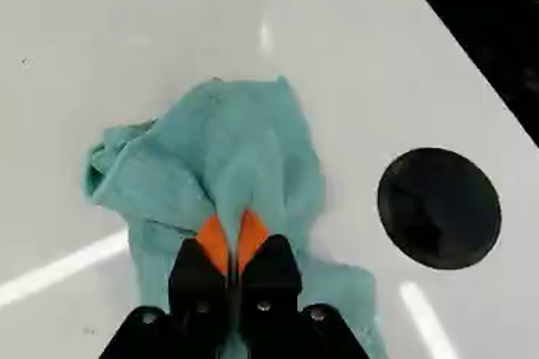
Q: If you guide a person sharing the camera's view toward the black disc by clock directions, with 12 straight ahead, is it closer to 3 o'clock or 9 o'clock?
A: 3 o'clock
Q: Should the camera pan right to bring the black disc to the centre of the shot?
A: Yes
